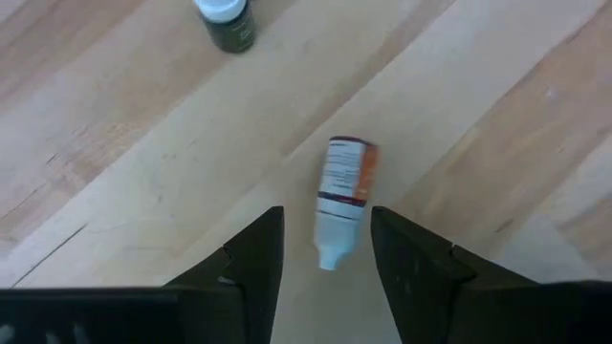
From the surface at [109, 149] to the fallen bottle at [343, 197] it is 9.6 centimeters.
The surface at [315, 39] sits 13.2 centimeters from the camera.
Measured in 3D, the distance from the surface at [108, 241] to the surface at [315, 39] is 11.7 centimeters.
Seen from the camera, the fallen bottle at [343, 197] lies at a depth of 11.0 centimeters.
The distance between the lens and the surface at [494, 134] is 13.1 centimeters.
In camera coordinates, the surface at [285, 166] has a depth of 12.7 centimeters.
